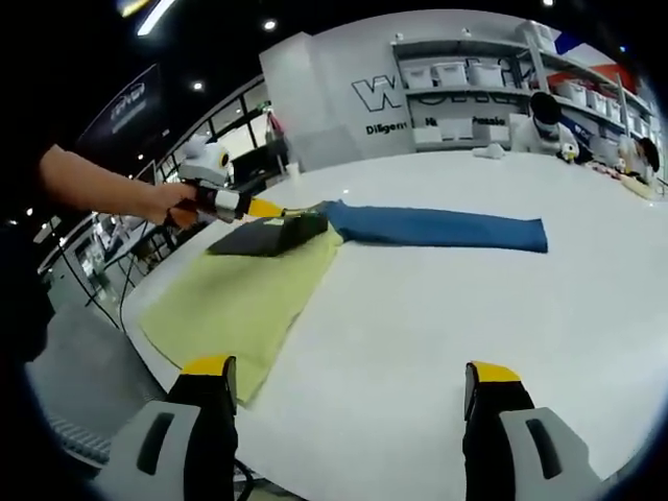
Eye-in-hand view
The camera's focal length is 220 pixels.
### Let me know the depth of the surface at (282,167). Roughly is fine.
2606 millimeters

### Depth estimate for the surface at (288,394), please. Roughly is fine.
140 millimeters

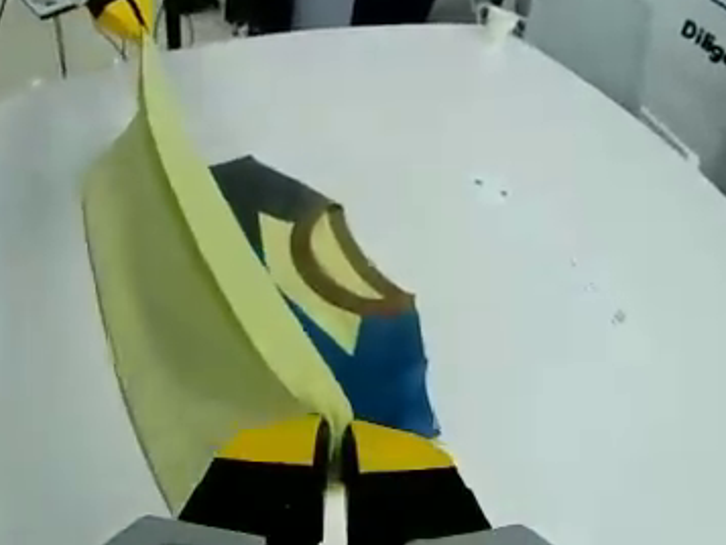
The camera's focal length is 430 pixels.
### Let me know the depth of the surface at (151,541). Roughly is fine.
54 millimeters

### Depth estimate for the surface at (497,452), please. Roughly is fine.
297 millimeters

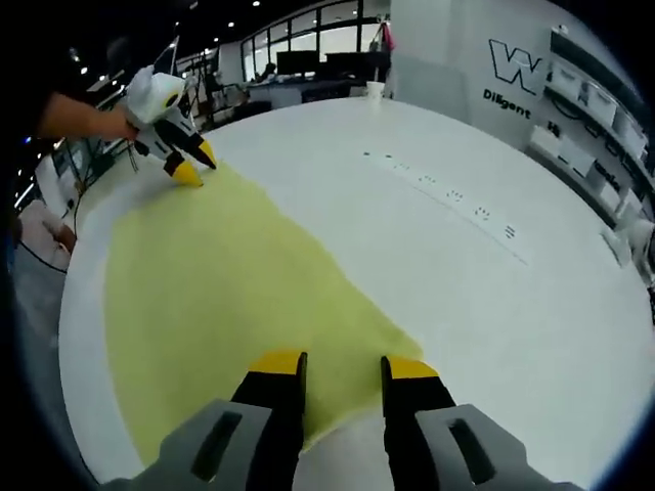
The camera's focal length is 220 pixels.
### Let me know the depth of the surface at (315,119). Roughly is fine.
450 millimeters

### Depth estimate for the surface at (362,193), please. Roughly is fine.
231 millimeters

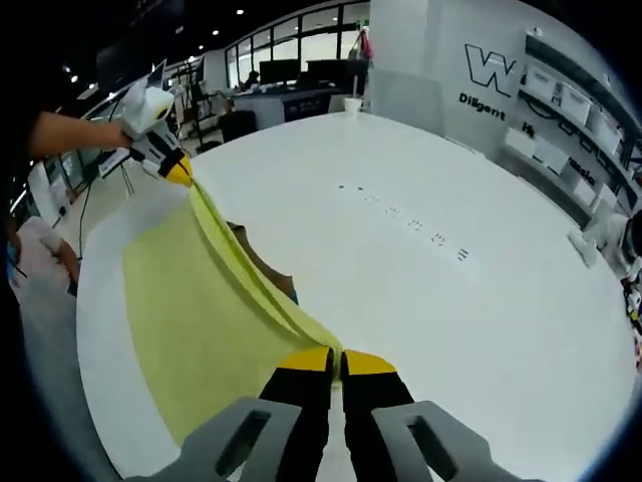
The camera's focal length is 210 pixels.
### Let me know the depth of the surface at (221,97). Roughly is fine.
3065 millimeters

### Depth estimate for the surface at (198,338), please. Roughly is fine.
180 millimeters

